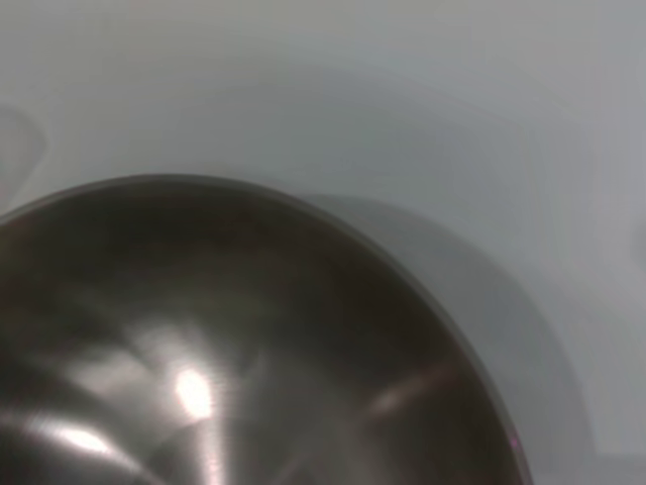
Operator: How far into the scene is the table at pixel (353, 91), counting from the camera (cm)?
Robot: 30.2 centimeters
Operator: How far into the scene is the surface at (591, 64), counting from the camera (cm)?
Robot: 29.1 centimeters
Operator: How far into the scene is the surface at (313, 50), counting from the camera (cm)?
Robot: 31.2 centimeters
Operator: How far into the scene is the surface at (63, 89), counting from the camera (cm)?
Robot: 32.6 centimeters
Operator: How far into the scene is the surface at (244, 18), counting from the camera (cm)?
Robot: 32.2 centimeters
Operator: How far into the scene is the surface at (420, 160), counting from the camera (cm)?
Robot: 28.8 centimeters
